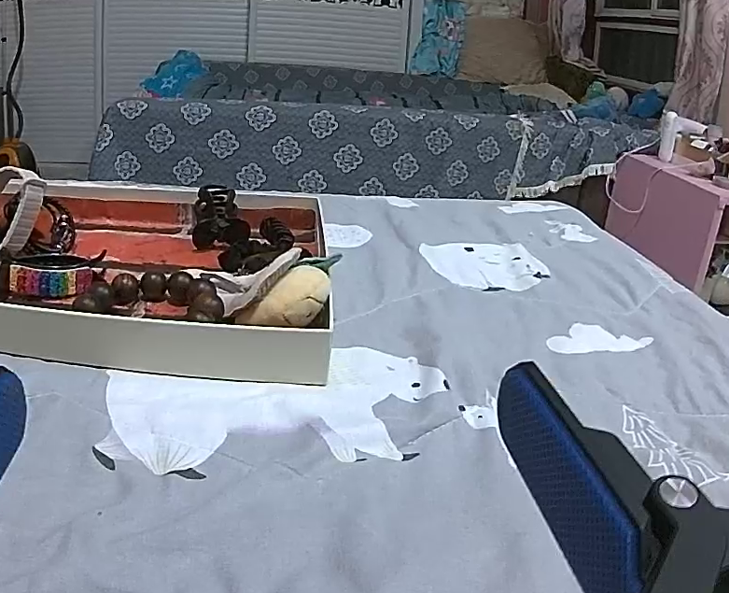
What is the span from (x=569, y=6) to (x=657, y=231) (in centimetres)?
207.6

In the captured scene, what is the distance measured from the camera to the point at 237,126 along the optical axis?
1.521 meters

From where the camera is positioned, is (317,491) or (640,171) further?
(640,171)

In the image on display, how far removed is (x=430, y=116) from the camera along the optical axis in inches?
64.29

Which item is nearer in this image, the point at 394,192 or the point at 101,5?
the point at 394,192

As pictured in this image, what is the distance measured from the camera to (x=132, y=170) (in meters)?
1.492

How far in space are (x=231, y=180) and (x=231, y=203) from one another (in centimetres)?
116.8

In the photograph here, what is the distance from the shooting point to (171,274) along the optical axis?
37.0 centimetres

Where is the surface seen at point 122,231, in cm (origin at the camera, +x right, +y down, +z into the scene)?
(-21.2, -5.5, 47.6)

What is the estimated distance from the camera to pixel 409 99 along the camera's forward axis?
2889 mm

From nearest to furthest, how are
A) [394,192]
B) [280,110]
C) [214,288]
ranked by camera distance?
[214,288]
[280,110]
[394,192]

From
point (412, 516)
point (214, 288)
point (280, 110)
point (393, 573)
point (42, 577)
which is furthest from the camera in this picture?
point (280, 110)

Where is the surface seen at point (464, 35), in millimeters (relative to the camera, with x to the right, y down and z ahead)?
(703, -1651, 3454)

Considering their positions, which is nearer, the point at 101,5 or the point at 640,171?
the point at 640,171

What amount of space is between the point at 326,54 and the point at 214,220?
322.5 cm

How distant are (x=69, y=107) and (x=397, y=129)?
252.3 cm

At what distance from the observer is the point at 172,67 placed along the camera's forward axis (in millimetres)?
2704

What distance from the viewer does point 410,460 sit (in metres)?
0.258

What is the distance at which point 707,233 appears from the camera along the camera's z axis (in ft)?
4.784

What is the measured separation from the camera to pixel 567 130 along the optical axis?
174.4cm

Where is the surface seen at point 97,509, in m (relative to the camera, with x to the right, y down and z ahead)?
(-0.102, 0.090, 0.204)

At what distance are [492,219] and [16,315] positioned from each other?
0.454m

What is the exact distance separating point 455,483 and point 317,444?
6.6 centimetres
